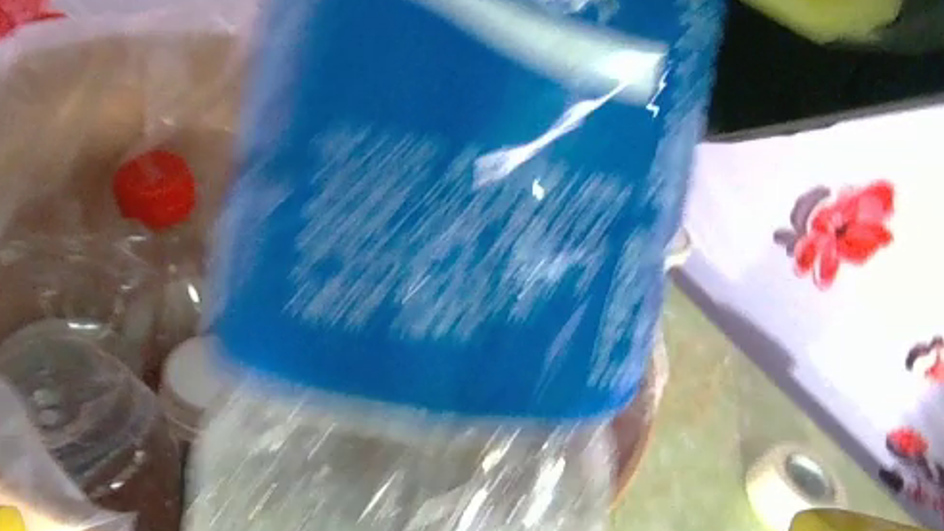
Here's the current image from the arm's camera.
Which one is closer to the fingertips here, the red cap located at (152, 185) or the blue-labelled bottle located at (485, 62)? The blue-labelled bottle.
